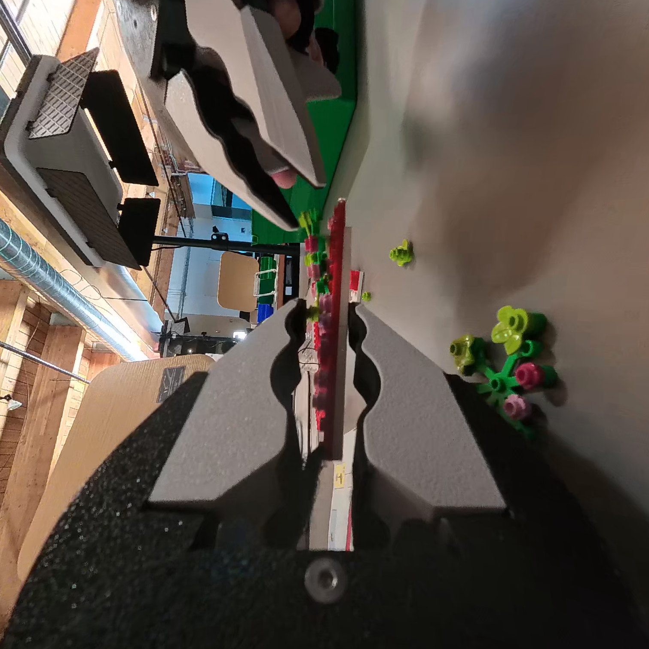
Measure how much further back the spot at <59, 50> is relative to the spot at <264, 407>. roughly 423.8 centimeters
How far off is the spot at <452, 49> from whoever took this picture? roughly 17.2 centimeters
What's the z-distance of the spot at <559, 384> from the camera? roughly 9.5 centimeters
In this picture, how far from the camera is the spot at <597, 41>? roughly 9.5 centimeters
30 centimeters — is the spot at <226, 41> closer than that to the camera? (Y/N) Y
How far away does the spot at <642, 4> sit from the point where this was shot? roughly 8.4 centimeters
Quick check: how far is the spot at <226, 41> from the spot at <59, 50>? roughly 612.8 centimeters
